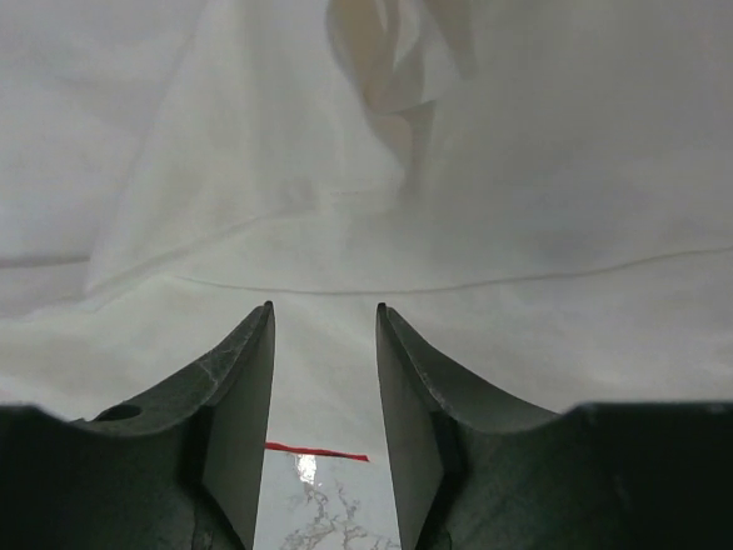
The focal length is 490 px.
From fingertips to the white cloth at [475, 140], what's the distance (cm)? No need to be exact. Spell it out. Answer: Seven centimetres.
